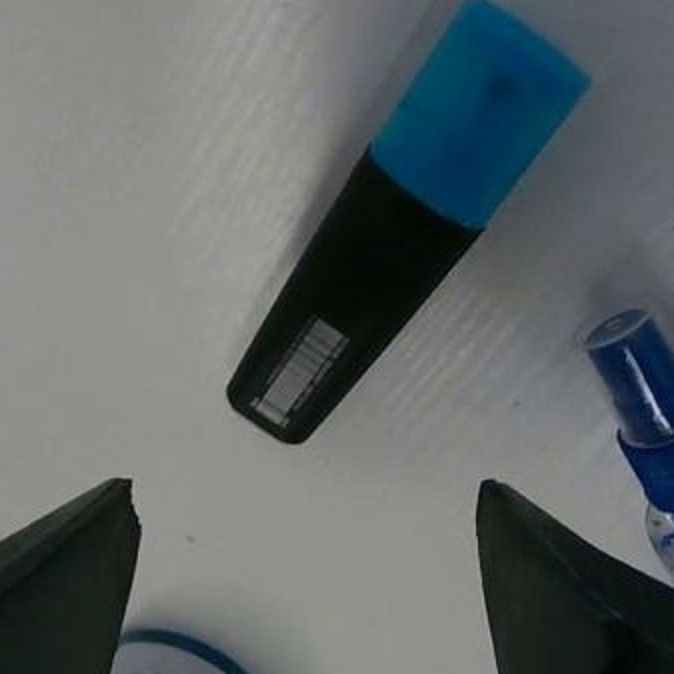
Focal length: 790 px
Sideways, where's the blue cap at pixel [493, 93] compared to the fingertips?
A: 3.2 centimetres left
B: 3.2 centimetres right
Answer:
B
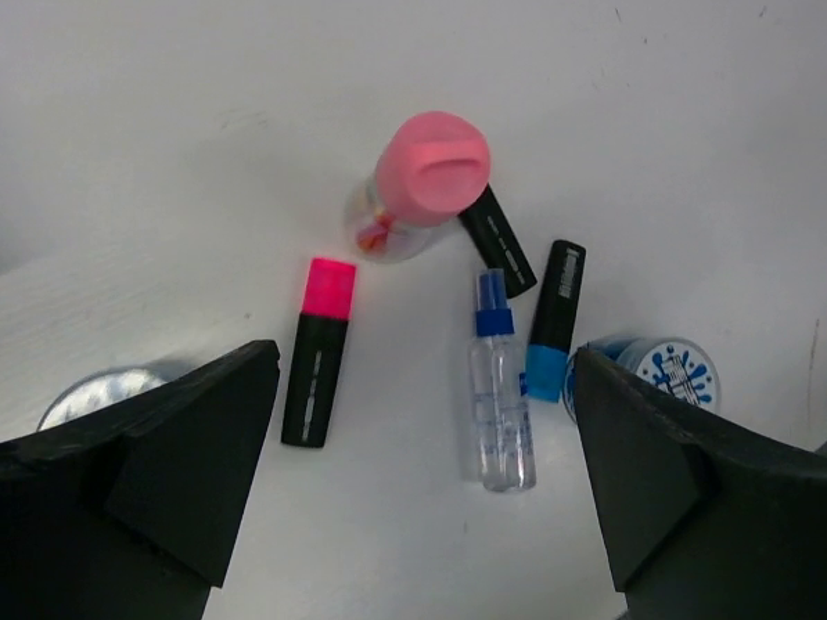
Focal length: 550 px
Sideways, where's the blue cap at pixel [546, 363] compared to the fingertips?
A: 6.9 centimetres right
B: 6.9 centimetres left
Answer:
A
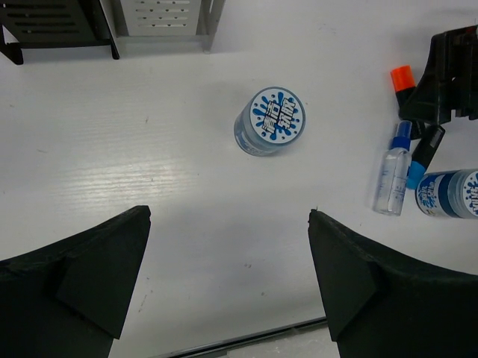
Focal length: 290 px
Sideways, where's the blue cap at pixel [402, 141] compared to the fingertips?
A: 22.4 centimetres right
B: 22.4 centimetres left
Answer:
A
